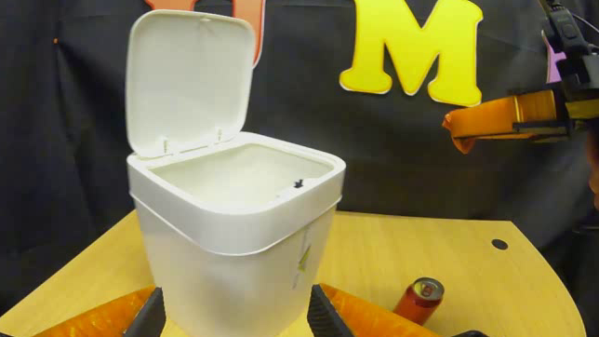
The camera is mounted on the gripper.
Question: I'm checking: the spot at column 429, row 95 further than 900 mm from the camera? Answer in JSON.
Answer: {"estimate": false}

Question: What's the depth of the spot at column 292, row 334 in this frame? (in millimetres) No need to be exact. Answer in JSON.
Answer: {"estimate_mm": 364}

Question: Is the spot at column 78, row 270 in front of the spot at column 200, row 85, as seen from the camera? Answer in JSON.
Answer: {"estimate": false}

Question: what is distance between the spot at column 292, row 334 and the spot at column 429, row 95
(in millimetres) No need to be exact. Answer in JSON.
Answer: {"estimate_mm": 579}

